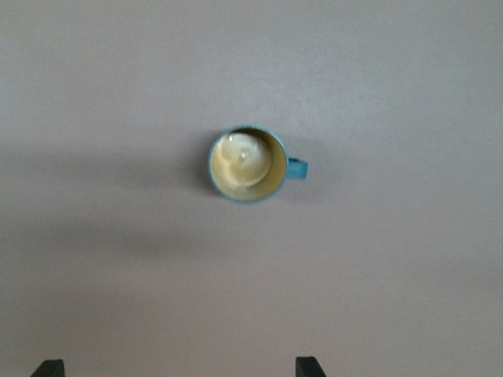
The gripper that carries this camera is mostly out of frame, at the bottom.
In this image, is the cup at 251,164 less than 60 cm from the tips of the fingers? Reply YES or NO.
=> YES.
